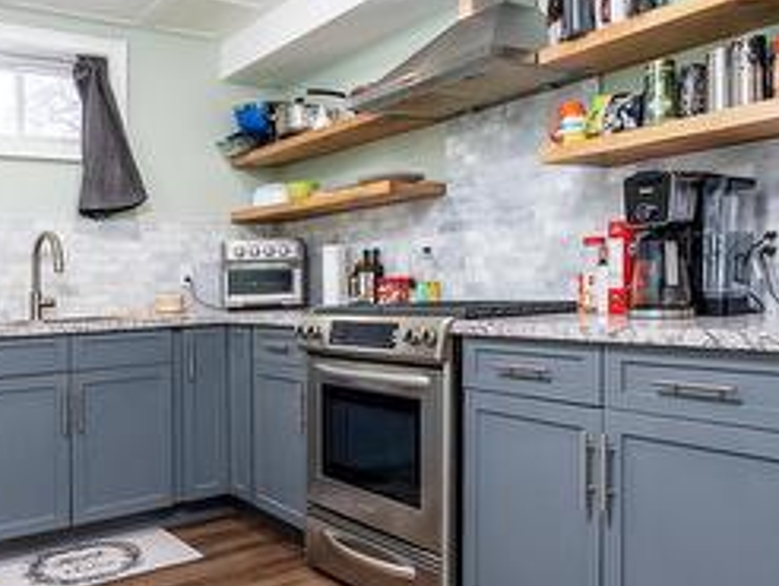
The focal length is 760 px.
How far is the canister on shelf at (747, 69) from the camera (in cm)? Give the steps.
Edges: (751, 34), (749, 103)
Actual size ≈ 18.6 cm
Apparent size = √((751 − 749)² + (103 − 34)²) = 69 px
Distance from the camera = focal length × actual size ÷ apparent size = 760 × 18.6 ÷ 69 = 204.9 cm
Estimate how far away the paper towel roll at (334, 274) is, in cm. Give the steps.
Edges: (335, 242), (334, 306)
Actual size ≈ 32.0 cm
Apparent size = √((335 − 334)² + (306 − 242)²) = 64 px
Distance from the camera = focal length × actual size ÷ apparent size = 760 × 32.0 ÷ 64 = 380.0 cm
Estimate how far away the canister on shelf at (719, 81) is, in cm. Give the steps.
Edges: (719, 44), (719, 111)
Actual size ≈ 18.6 cm
Apparent size = 111 − 44 = 67 px
Distance from the camera = focal length × actual size ÷ apparent size = 760 × 18.6 ÷ 67 = 211.0 cm
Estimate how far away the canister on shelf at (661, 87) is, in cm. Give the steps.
Edges: (661, 58), (661, 122)
Actual size ≈ 19.0 cm
Apparent size = 122 − 58 = 64 px
Distance from the camera = focal length × actual size ÷ apparent size = 760 × 19.0 ÷ 64 = 225.6 cm
